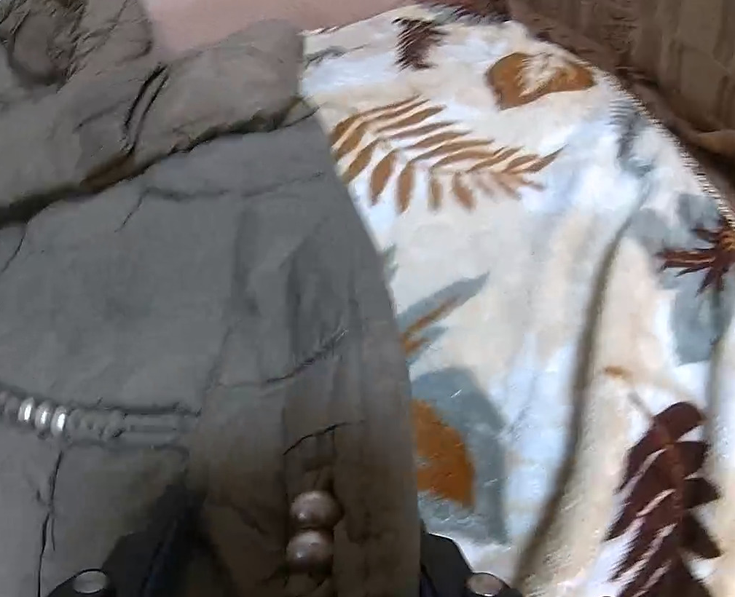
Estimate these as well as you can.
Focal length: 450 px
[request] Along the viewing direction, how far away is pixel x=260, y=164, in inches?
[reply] about 8.6in
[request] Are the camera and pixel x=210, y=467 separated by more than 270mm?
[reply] no
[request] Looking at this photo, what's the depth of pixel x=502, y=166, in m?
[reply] about 0.261m
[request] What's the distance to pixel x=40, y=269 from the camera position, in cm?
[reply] about 19.0cm
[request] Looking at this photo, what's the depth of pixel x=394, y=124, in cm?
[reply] about 30.4cm
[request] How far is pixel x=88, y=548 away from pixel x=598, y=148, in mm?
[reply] about 351mm
